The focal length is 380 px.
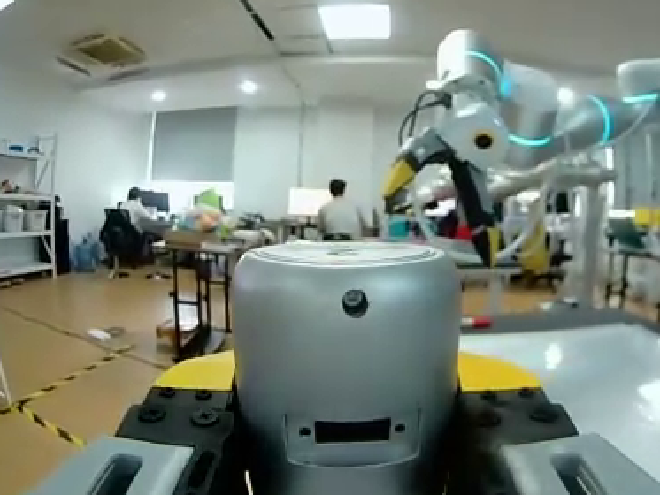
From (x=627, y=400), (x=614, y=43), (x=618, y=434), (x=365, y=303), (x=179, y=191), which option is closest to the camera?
(x=365, y=303)

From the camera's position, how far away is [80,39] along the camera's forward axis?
9.112 feet

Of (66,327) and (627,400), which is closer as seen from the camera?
(627,400)

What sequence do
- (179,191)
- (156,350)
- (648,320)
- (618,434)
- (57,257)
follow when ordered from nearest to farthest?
(618,434) → (648,320) → (156,350) → (57,257) → (179,191)

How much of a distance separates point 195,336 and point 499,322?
6.921 ft

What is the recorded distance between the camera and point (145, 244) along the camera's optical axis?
4786 mm

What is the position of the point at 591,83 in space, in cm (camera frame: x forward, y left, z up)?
(330.3, -308.5, 183.1)

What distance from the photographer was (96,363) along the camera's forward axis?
6.219ft

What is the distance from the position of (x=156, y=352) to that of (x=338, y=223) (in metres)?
2.25

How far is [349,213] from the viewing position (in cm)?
386.3

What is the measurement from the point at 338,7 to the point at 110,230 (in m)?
3.90

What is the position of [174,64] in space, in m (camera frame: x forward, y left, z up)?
(3.826, 1.914, 2.120)

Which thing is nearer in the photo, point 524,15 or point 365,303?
point 365,303

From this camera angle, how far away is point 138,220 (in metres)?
4.84

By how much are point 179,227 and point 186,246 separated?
0.583 ft

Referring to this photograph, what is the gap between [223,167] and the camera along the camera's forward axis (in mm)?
5020

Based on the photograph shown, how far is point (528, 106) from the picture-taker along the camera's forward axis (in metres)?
0.48

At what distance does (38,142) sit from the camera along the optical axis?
11.701 ft

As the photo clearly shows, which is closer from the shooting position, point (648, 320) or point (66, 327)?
point (648, 320)

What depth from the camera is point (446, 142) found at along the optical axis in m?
0.41

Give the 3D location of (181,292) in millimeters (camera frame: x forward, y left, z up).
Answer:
(3525, 1476, -480)

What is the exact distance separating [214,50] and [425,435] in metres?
4.24

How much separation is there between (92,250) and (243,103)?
9.905 ft
